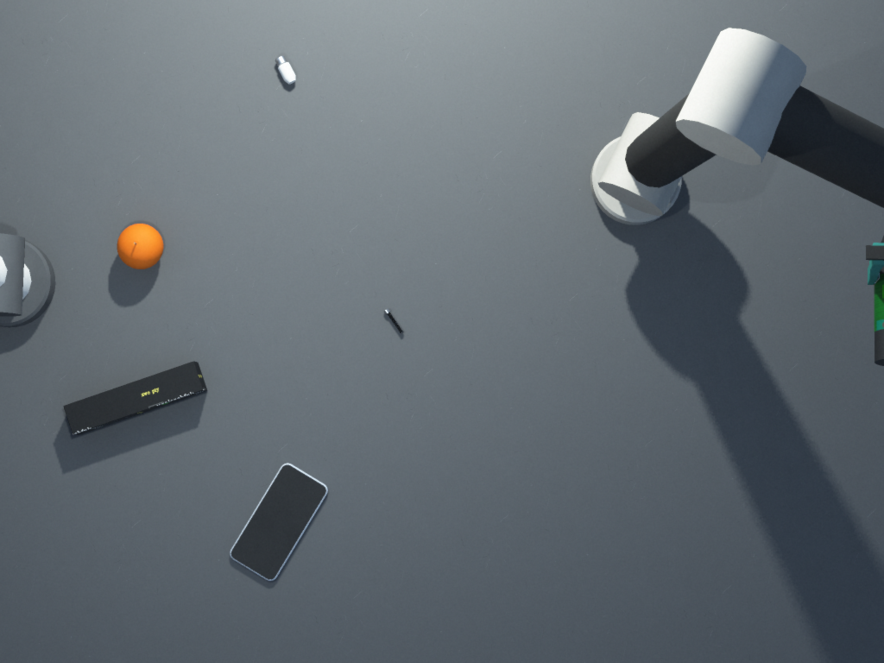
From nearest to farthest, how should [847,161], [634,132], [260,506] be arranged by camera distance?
[847,161] < [634,132] < [260,506]

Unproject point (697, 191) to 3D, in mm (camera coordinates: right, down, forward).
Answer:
(377, -207, 2165)

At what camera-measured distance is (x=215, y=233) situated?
2161 mm

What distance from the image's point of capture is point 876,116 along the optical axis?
2173 mm

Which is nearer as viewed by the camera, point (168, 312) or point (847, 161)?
point (847, 161)

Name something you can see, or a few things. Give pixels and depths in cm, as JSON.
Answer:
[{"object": "plug", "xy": [286, 70], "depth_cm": 215.8}, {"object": "box", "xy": [135, 398], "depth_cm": 210.5}]

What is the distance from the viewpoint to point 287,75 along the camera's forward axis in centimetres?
215.8

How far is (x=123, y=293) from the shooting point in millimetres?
2155

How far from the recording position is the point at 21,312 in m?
2.03

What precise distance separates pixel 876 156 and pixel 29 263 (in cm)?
120.3

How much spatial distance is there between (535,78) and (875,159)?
2.366ft

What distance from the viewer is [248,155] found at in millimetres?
2168

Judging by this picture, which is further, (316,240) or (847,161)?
(316,240)

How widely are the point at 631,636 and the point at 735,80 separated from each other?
936 mm

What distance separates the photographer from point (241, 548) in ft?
6.96

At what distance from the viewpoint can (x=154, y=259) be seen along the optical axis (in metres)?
2.12

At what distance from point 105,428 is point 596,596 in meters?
0.76

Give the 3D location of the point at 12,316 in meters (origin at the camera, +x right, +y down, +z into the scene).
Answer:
(-0.621, -0.022, 2.118)
